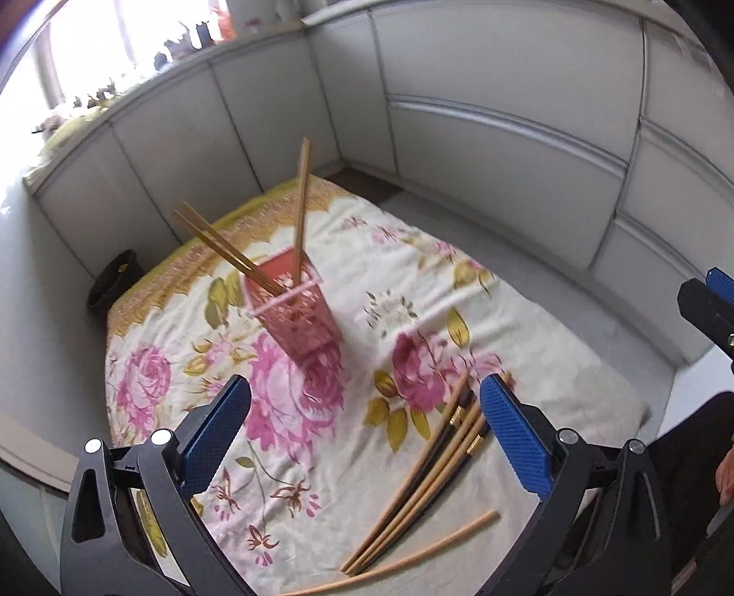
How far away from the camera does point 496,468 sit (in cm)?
20.8

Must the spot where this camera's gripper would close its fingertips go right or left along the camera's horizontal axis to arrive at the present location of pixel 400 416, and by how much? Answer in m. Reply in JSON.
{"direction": "right", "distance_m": 0.033}

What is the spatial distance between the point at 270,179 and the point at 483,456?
3.863 feet

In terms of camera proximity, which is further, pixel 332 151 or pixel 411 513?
pixel 332 151

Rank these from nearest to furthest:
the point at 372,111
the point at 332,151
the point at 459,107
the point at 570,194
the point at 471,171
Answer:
the point at 570,194
the point at 459,107
the point at 471,171
the point at 372,111
the point at 332,151

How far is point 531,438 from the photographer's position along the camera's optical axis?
68 millimetres

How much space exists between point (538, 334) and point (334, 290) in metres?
0.27

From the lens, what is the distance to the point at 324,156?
115.3cm

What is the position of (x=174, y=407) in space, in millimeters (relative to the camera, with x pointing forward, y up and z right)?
(305, -148, -267)

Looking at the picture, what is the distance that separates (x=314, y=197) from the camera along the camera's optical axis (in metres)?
0.54

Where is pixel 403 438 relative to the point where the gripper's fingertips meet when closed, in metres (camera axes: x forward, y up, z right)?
(0.117, -0.098, 0.035)

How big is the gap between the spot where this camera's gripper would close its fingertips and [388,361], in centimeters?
17.6

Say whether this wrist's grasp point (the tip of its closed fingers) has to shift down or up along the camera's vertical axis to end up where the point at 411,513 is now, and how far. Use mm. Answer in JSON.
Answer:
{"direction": "down", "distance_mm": 154}

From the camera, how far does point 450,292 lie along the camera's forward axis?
341 millimetres

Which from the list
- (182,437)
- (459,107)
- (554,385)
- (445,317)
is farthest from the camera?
(459,107)

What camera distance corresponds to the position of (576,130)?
37.4cm

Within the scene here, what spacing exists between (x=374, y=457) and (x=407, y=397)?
7.0 cm

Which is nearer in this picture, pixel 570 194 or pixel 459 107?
pixel 570 194

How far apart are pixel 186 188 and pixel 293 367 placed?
0.93m

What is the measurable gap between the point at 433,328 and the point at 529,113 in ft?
1.75

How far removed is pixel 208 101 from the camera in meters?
0.69

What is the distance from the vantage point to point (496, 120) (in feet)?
1.72

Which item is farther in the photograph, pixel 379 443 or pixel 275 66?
pixel 275 66

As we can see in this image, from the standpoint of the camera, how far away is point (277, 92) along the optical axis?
833mm

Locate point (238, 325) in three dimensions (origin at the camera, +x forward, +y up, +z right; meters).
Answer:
(0.376, -0.037, -0.184)

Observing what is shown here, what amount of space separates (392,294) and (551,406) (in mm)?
234

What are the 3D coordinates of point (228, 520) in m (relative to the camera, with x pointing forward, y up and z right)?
(0.206, -0.236, -0.148)
